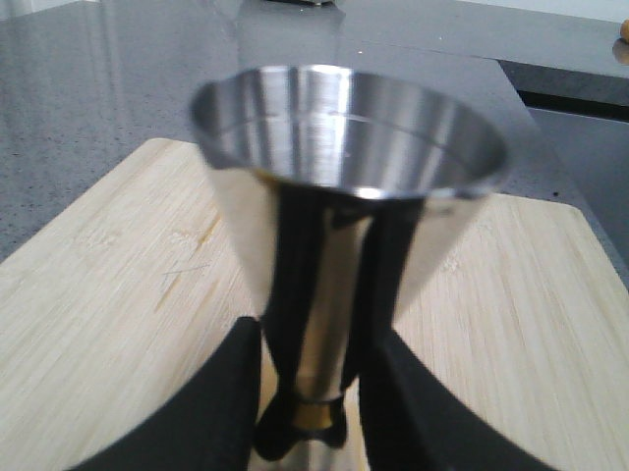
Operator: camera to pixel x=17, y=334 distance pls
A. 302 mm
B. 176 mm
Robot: B
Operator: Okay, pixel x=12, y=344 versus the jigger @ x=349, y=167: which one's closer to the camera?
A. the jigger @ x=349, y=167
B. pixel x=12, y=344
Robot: A
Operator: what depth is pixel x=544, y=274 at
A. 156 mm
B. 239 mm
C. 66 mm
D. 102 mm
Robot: B
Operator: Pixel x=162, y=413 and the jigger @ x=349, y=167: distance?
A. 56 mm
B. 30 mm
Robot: A
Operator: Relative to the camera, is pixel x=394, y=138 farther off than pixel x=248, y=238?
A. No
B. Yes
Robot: B
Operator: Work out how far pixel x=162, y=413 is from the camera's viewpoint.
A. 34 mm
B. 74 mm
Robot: B
